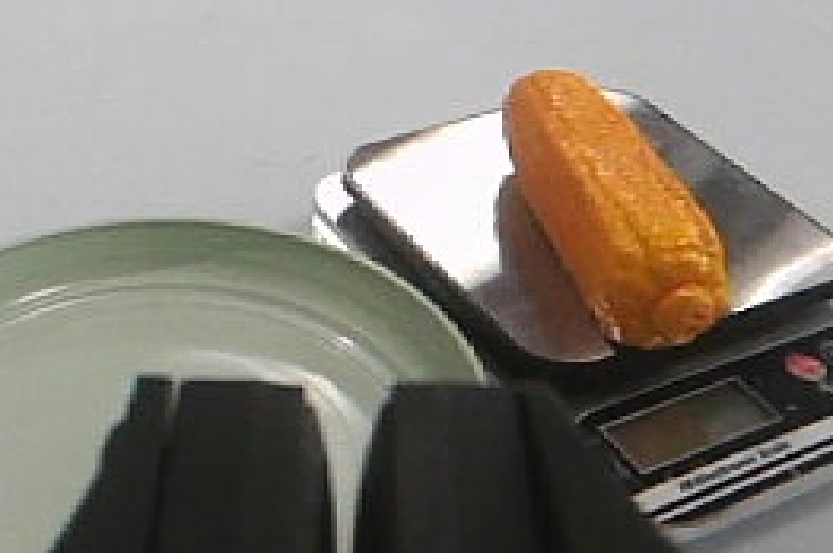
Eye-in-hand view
* **sensor-to-corn near <624, 227> distance:** 47cm.
* **distance from camera to the scale near <809, 386>:** 49cm.
* **the corn near <624, 227> measured width:** 4cm.
* **the corn near <624, 227> distance from the scale near <809, 386>:** 8cm.
